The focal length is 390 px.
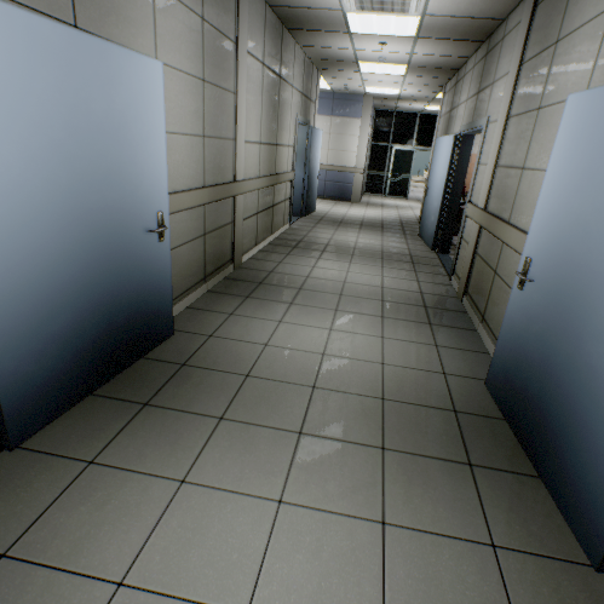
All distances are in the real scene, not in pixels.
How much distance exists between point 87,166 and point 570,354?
9.06 ft

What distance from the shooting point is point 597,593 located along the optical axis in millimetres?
1585

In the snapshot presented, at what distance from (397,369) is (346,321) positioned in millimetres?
940

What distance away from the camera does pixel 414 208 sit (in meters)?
13.1

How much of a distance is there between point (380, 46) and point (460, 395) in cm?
604

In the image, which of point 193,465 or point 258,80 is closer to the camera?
point 193,465

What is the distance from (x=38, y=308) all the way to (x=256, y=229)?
4168 millimetres

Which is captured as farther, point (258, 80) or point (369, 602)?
point (258, 80)

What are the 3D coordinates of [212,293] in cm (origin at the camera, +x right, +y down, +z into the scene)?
(-99, -10, 436)

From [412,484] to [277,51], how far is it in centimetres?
605

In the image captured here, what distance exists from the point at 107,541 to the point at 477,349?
125 inches

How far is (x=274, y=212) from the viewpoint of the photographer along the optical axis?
22.7ft

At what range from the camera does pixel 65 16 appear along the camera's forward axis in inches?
81.4

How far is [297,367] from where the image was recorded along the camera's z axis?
3.05 meters

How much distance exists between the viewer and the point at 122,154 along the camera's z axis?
2.39m

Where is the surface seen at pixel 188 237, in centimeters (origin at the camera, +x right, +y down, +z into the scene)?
(-110, -63, 381)

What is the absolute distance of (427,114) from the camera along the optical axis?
47.8 ft

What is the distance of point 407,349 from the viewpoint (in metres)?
3.48

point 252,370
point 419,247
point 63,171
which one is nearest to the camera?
point 63,171

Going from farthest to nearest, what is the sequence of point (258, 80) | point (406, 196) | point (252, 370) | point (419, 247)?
1. point (406, 196)
2. point (419, 247)
3. point (258, 80)
4. point (252, 370)

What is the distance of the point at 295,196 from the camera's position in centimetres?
921

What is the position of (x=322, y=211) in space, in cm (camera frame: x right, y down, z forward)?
(60, -254, 1072)

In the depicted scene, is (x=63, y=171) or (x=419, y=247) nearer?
(x=63, y=171)
